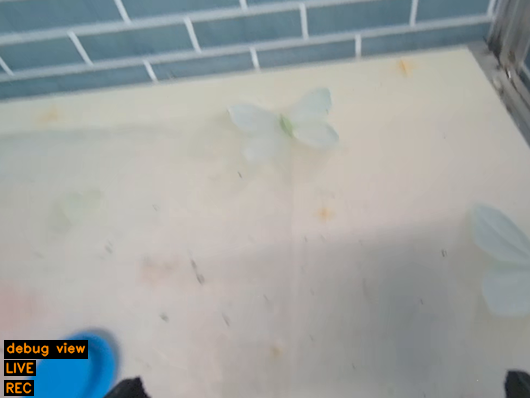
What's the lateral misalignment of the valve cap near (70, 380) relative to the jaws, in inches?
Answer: Left 5.7 inches.
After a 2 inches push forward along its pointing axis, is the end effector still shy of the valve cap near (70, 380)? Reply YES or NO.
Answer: YES.
